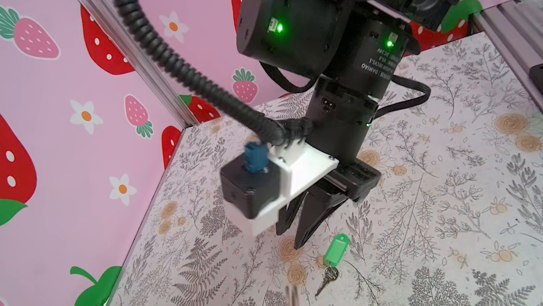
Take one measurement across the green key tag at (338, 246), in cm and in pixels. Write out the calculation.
True size ≈ 4.6 cm
Edges: (329, 266), (344, 234)
Size in pixels = sqrt((344 - 329)^2 + (266 - 234)^2) = 35 px
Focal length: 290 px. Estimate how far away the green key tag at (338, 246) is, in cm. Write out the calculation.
Distance from the camera = focal length * true size / size in pixels = 290 * 4.6 / 35 = 38.1 cm
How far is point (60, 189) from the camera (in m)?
0.497
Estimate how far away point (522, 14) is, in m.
0.528
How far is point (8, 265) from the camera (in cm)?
41.4
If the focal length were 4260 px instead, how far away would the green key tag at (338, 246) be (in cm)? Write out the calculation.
Distance from the camera = focal length * true size / size in pixels = 4260 * 4.6 / 35 = 559.9 cm
